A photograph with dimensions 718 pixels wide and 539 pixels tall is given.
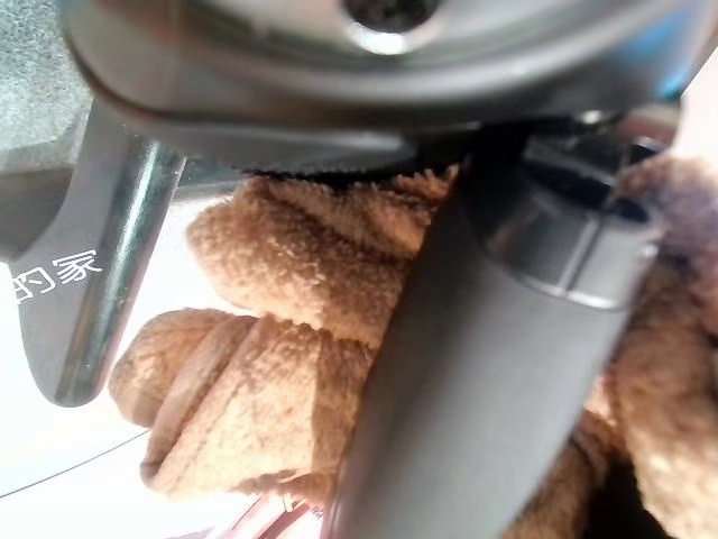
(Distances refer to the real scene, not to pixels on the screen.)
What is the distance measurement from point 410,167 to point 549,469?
0.207 ft

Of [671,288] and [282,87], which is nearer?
[282,87]

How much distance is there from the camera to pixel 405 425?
2.43 inches

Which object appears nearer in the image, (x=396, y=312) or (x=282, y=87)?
(x=282, y=87)

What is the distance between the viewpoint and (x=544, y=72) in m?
0.046

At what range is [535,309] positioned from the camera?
5.2 cm

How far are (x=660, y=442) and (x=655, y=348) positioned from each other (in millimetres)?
17

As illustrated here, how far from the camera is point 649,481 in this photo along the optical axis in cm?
6.3

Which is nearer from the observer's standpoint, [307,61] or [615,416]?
[307,61]

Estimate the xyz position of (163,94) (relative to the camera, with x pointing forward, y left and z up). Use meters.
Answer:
(0.054, 0.033, 0.030)

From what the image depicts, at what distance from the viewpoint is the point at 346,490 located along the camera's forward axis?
7.4cm

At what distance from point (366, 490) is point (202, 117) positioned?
0.075 metres

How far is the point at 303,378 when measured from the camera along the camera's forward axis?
0.075 metres

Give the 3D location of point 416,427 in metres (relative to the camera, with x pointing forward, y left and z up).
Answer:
(0.061, -0.008, -0.026)

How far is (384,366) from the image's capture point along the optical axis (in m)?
0.067

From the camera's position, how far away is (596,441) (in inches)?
2.92

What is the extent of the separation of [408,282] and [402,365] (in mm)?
16

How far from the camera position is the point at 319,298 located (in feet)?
0.237

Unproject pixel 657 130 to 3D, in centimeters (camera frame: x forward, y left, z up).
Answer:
(6.0, -5.1, 2.7)

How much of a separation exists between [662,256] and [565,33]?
0.051m
